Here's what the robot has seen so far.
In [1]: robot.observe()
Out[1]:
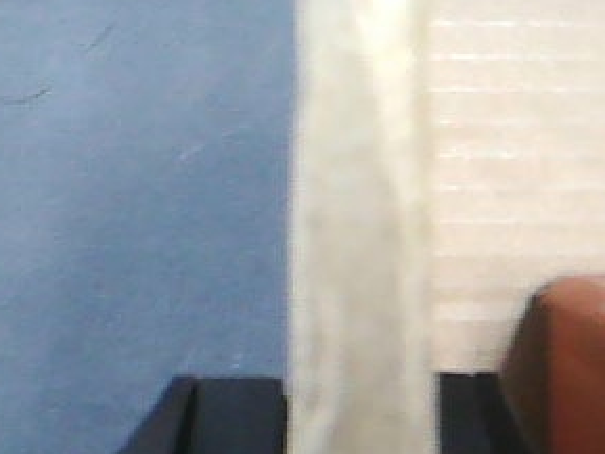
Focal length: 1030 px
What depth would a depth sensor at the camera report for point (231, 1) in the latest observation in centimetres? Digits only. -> 72.7
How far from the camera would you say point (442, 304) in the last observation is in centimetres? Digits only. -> 23.8
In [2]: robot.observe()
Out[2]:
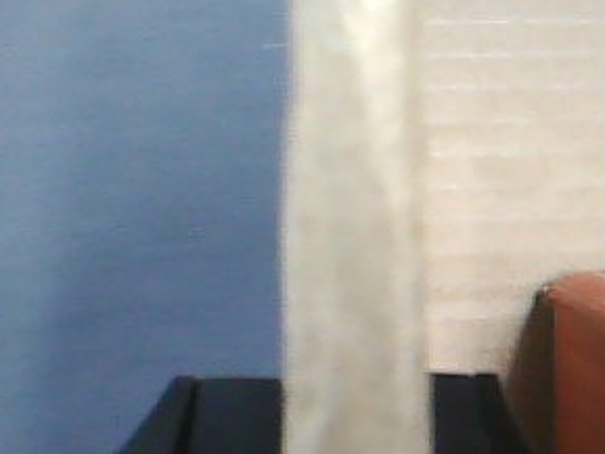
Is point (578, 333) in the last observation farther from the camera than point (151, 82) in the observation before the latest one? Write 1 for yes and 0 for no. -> 0
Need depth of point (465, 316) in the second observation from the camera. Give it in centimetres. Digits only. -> 24.4
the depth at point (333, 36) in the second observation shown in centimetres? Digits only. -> 7.0
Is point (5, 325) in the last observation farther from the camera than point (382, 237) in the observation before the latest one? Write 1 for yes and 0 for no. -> 1
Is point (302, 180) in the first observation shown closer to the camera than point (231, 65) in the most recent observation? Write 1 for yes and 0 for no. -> 1
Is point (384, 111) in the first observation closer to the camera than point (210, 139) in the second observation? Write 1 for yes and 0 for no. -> 1
